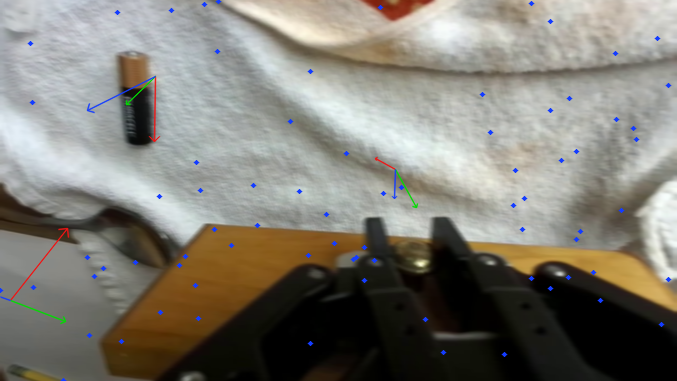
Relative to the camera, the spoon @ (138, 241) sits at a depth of 11 inches.
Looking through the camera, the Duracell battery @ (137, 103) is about 9 inches away.
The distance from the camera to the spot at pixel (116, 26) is 8 inches.
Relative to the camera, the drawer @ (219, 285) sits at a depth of 6 inches.
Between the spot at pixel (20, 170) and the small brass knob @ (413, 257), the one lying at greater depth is the spot at pixel (20, 170).
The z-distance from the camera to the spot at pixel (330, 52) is 8 inches.
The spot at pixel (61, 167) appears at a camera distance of 10 inches.
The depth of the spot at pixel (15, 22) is 9 inches.
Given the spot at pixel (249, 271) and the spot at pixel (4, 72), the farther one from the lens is the spot at pixel (4, 72).
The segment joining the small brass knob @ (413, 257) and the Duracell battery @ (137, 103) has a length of 7 inches.
